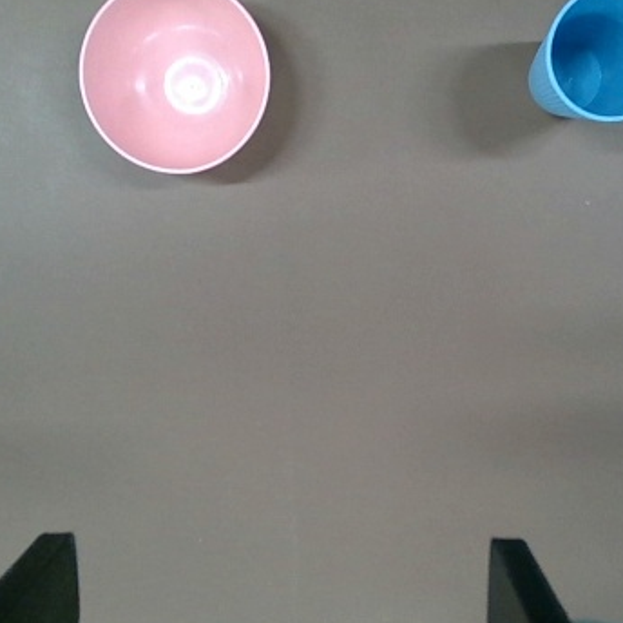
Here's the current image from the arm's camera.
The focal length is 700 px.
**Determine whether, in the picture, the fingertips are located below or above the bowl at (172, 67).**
The fingertips appear below the bowl at (172, 67) in the picture.

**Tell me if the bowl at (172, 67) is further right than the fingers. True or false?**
false

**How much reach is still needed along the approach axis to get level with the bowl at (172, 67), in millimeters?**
The approach depth from the fingertips to the bowl at (172, 67) is about 391 millimeters.

